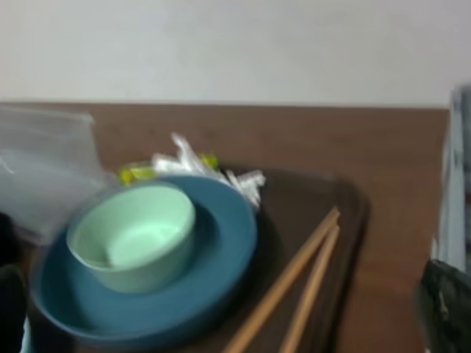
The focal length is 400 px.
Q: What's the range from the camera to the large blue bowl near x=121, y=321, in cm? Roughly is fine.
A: 34 centimeters.
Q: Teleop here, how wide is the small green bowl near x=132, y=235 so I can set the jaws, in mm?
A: Looks like 112 millimeters.
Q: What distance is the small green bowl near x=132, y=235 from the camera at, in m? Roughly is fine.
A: Roughly 0.43 meters.
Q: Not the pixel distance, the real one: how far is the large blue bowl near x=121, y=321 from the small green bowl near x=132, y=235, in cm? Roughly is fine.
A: Roughly 10 centimeters in a straight line.
